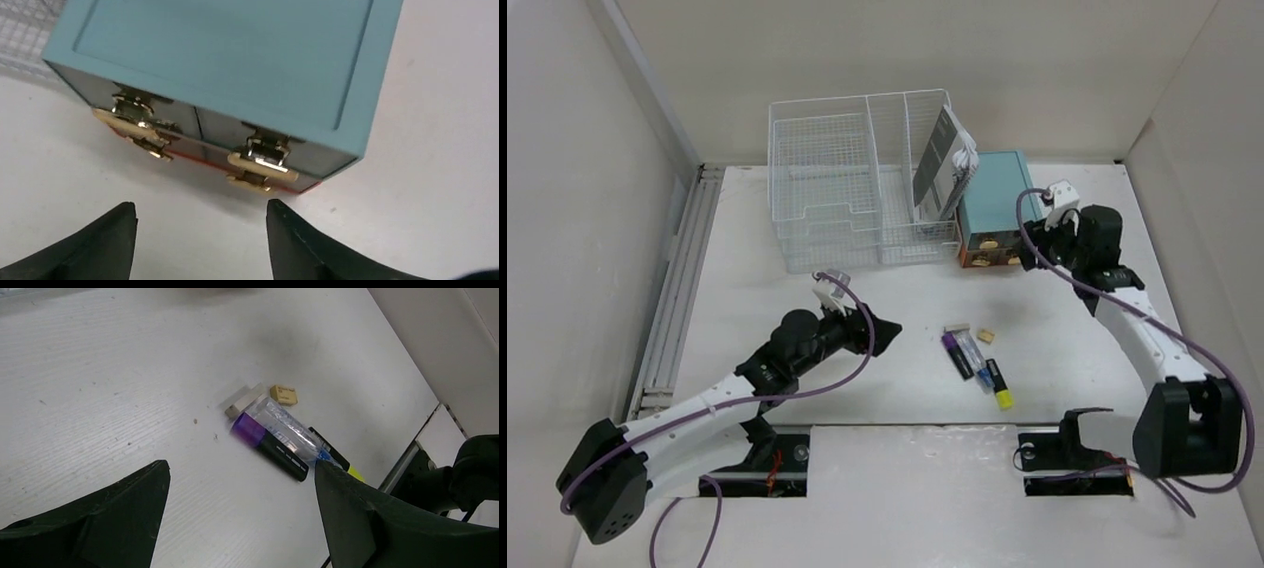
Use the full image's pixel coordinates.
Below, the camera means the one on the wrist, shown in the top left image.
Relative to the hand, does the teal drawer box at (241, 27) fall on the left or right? right
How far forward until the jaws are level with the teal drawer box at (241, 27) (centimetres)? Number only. 8.5
